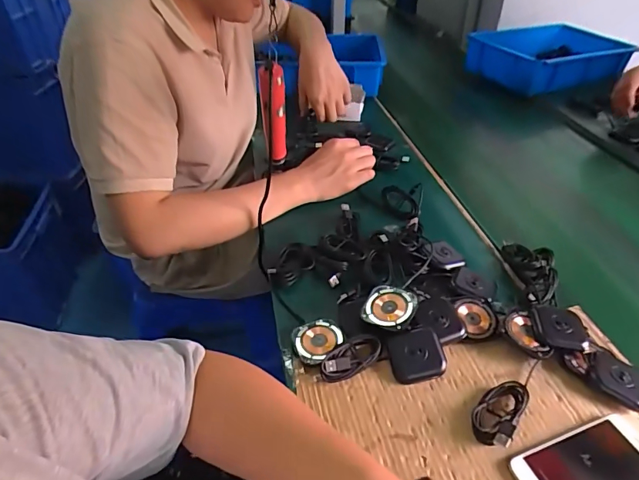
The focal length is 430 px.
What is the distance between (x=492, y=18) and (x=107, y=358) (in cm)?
188.7

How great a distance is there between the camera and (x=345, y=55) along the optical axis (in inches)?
49.08

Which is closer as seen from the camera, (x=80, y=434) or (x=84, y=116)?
(x=80, y=434)

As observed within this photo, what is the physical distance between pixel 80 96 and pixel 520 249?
2.265 feet

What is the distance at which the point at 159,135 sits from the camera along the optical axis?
68.0cm

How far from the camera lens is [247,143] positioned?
82.8cm

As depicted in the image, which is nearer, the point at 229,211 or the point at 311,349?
the point at 311,349

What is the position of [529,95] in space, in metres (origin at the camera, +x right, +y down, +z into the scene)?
(0.531, -0.366, 1.101)

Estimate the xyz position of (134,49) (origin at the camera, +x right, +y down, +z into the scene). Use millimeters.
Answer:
(-278, -287, 654)

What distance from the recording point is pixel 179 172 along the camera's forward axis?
826 millimetres

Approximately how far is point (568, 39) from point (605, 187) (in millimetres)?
742

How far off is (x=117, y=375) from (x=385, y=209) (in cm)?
51.9

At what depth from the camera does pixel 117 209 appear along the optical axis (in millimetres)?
651

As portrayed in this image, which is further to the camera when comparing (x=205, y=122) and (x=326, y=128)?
(x=326, y=128)

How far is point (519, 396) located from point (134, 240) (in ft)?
1.82

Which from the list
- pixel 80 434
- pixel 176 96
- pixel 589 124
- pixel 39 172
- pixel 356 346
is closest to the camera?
pixel 80 434

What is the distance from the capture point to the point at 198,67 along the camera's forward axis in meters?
0.76

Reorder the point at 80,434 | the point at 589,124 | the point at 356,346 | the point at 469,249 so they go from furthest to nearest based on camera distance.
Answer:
the point at 589,124 → the point at 469,249 → the point at 356,346 → the point at 80,434

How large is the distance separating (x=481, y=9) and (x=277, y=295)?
1659 millimetres

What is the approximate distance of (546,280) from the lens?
57.2cm

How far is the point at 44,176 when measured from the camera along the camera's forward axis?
137.6 centimetres

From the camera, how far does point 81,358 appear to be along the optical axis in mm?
294

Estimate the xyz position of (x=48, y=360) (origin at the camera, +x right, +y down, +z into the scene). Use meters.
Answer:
(-0.170, 0.075, 0.273)
